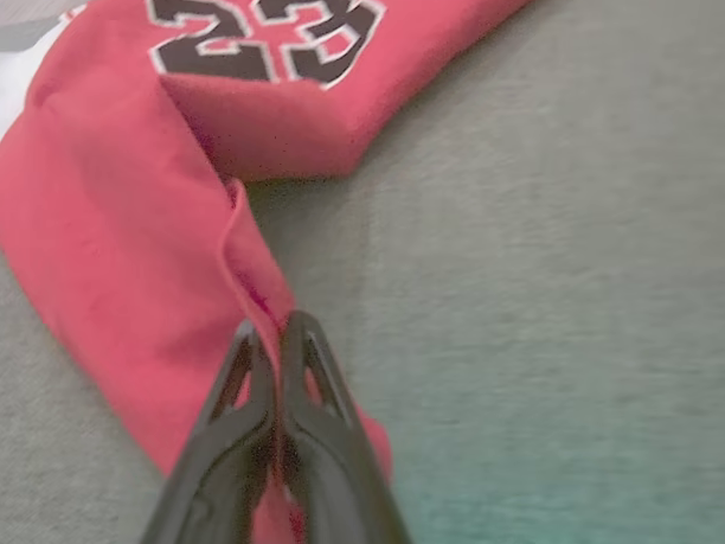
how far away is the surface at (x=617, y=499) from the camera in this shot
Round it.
Roughly 0.12 meters from the viewpoint.

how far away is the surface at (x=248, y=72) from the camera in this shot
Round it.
Roughly 0.19 meters from the viewpoint.

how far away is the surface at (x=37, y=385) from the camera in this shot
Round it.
Roughly 0.15 meters from the viewpoint.

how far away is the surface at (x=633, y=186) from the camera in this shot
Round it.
Roughly 0.17 meters from the viewpoint.

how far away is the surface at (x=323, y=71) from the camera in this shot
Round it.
Roughly 0.19 meters from the viewpoint.

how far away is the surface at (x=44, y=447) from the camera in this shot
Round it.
Roughly 0.13 meters from the viewpoint.

